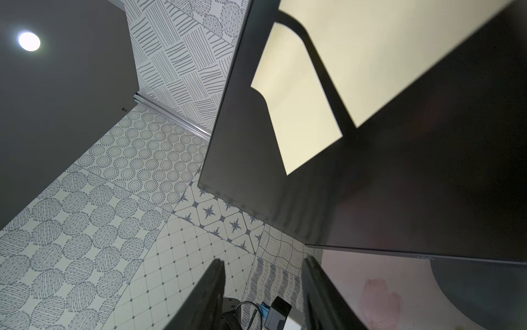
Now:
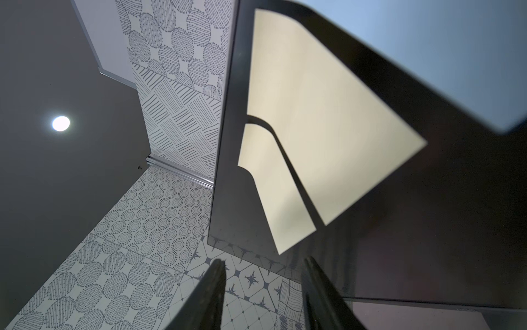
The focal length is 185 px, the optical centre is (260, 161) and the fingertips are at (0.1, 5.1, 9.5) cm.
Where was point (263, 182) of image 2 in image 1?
[279, 102]
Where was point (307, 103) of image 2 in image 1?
out of view
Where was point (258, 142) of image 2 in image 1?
[281, 55]
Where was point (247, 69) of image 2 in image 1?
out of view
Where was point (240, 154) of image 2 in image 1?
[256, 73]
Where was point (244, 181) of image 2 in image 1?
[253, 108]
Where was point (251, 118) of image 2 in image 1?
[281, 17]
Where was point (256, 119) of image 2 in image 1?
[286, 18]
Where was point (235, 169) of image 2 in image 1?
[246, 94]
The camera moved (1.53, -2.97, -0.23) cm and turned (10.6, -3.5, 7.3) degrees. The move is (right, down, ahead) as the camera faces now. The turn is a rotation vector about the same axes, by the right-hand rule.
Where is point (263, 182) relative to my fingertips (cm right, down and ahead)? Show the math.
Match in image 1: (279, 102)
Lens distortion: small, but non-square pixels can throw off triangulation
Depth by eye: about 14.0 cm
Right of the camera = (x - centre x) * depth / focal length = (263 - 260) * 14.0 / 185 = 0.2 cm
Down from the camera = (y - centre y) * depth / focal length = (182 - 161) * 14.0 / 185 = 1.6 cm
From the fingertips = (right, down, depth) - fingertips = (0.2, 1.6, 14.0) - (0.1, 5.1, 9.5) = (0.1, -3.5, 4.5) cm
If I closed now, would that point be between the fingertips? no
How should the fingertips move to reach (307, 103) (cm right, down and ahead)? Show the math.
Match in image 1: out of view, so can't triangulate
Depth by eye: about 8.0 cm
Right of the camera = (x - centre x) * depth / focal length = (307 - 260) * 8.0 / 185 = 2.0 cm
Down from the camera = (y - centre y) * depth / focal length = (103 - 161) * 8.0 / 185 = -2.5 cm
From the fingertips = (right, down, depth) - fingertips = (2.0, -2.5, 8.0) - (0.1, 5.1, 9.5) = (1.9, -7.6, -1.5) cm
If I closed now, would that point be between the fingertips? no
